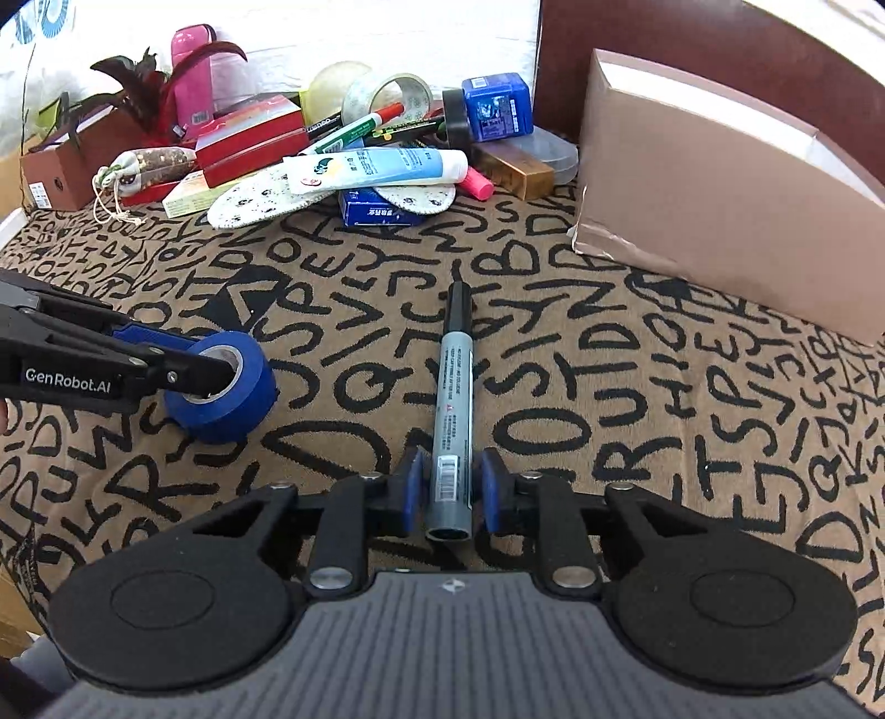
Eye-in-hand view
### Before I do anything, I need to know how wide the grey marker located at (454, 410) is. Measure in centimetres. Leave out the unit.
1.6

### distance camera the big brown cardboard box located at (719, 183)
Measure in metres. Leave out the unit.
0.195

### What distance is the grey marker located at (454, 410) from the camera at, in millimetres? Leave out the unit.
170

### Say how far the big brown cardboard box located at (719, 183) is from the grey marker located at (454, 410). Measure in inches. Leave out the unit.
8.1

